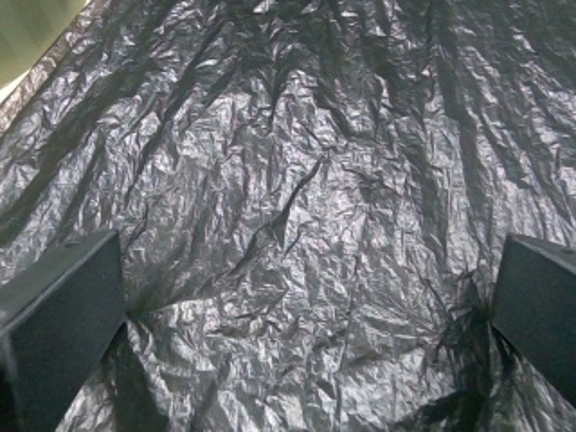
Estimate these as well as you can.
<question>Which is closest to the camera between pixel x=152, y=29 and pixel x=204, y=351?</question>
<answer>pixel x=204, y=351</answer>
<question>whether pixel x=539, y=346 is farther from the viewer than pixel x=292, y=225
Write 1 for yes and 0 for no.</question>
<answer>0</answer>
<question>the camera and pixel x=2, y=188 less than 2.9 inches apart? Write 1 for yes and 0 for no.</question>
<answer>0</answer>
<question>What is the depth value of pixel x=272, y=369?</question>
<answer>3.5 inches</answer>
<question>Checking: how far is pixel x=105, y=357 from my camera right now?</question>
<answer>3.5 inches</answer>
